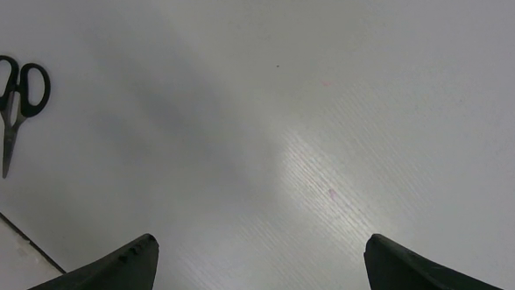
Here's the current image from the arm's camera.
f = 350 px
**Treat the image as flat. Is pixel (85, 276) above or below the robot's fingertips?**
Below

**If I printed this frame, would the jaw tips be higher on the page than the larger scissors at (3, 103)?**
No

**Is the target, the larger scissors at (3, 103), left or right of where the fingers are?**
Left

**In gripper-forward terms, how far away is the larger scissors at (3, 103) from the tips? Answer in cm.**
~19.7 centimetres

